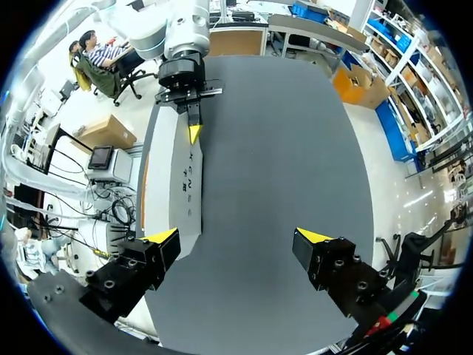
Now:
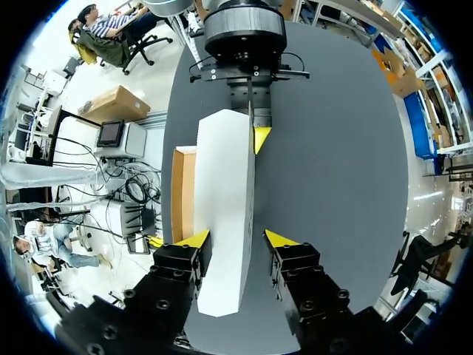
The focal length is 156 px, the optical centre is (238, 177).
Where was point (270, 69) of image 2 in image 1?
[196, 90]
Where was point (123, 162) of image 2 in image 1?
[111, 185]
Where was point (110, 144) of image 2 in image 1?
[100, 167]
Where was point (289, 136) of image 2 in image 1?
[231, 143]
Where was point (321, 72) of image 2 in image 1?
[263, 93]
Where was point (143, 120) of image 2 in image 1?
[130, 149]
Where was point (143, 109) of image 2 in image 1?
[130, 139]
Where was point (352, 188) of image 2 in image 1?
[294, 179]
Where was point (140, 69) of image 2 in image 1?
[129, 101]
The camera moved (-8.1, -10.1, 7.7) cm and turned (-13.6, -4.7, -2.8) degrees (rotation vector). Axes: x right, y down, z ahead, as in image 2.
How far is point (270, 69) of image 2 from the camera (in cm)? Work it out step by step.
Match in image 1: (196, 90)
Lens distortion: too large to triangulate
Estimated depth ≈ 13.4 cm
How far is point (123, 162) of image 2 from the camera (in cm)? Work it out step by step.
Match in image 1: (111, 185)
Lens distortion: too large to triangulate
Estimated depth ≈ 94.8 cm
